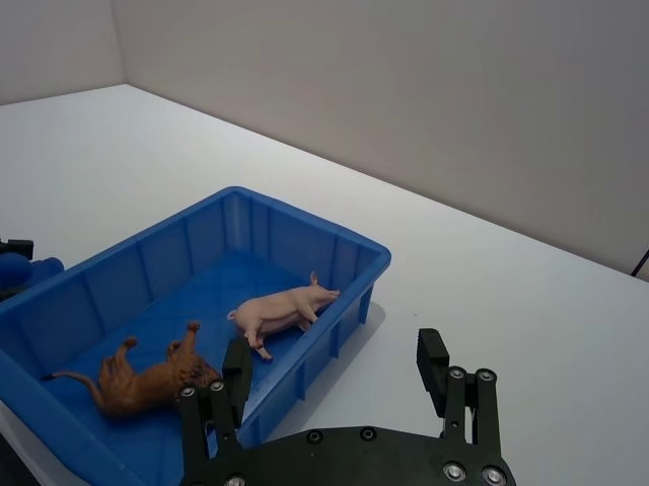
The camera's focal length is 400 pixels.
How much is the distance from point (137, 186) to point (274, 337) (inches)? Around 12.4 inches.
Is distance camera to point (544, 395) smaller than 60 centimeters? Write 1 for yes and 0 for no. 1
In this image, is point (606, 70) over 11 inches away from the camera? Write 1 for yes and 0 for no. 1
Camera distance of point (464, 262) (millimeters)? It's about 441 millimeters away.
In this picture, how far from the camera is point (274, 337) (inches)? The depth is 13.3 inches.
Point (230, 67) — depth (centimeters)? Maybe 66.9 centimeters.
